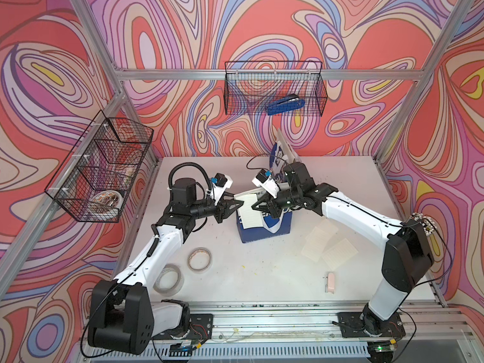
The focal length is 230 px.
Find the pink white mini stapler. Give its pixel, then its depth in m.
(331, 276), 0.820 m
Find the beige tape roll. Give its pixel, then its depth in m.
(199, 259), 0.890 m
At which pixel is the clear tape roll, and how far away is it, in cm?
(170, 281), 83.3 cm
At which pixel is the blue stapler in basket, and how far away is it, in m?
(290, 103), 0.908 m
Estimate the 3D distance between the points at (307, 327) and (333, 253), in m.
0.279
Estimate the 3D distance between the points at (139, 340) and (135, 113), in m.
0.907
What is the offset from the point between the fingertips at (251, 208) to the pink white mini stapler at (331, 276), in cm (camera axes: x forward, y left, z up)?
2.8, -27.6, -24.3
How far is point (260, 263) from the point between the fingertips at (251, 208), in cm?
24.0
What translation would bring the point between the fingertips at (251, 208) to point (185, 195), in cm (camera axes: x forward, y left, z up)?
-16.3, 17.5, 5.2
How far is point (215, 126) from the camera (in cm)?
112.0
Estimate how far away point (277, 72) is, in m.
0.890
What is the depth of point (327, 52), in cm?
87.4
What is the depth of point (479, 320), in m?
0.711
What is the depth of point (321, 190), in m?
0.634
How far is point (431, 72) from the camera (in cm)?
88.9
